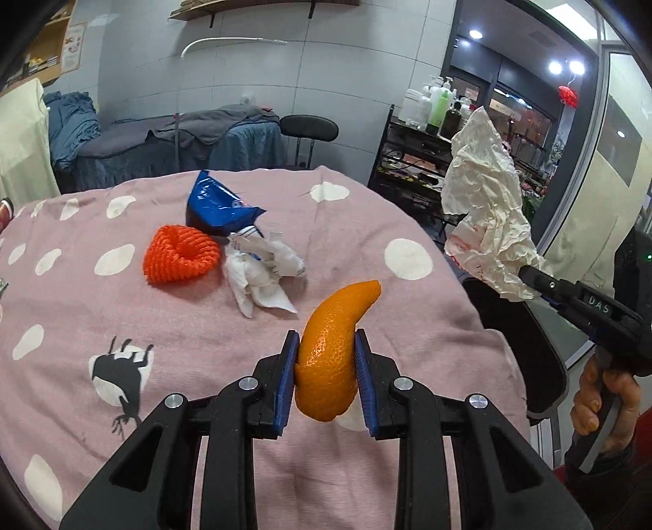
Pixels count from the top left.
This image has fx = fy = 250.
The spot at pixel column 405, row 111 — depth? Reply in plain English.
Answer: 84.6 cm.
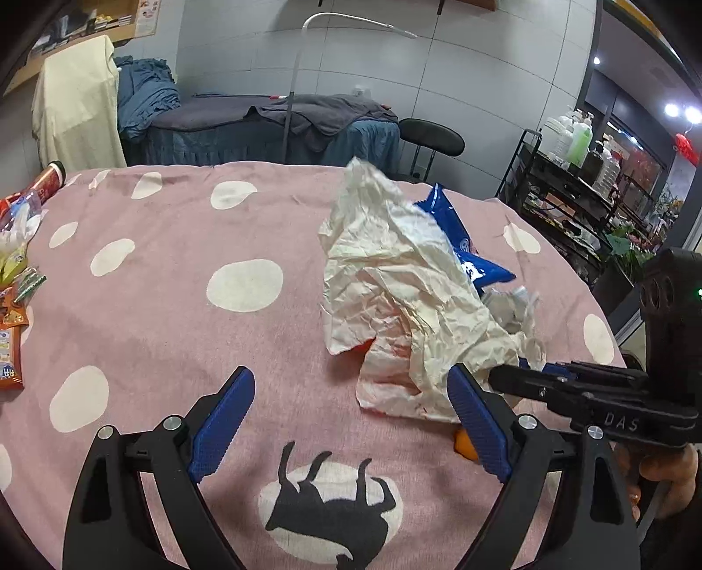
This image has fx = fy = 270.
The spot at pixel column 359, row 272 — depth? Reply in plain English.
Answer: 15.0 cm.
